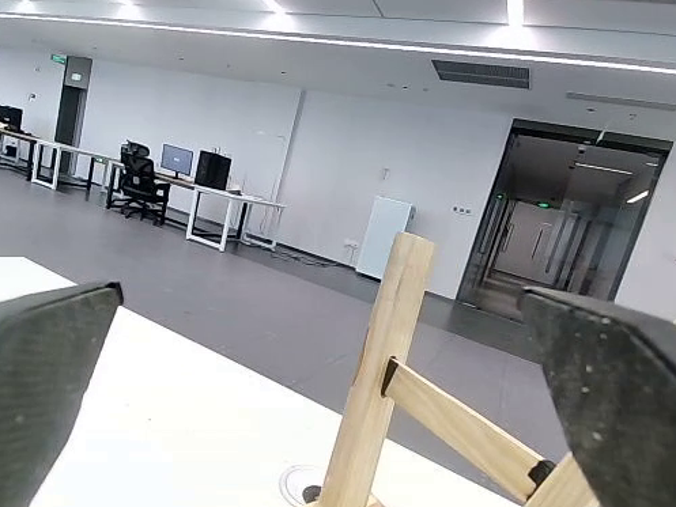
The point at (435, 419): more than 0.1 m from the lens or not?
yes

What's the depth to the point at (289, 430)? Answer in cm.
41.6 cm

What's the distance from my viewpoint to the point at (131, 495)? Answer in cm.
27.8 cm

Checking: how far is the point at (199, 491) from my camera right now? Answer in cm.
29.8 cm

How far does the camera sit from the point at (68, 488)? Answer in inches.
10.6 in

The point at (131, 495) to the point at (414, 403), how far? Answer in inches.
8.1 in

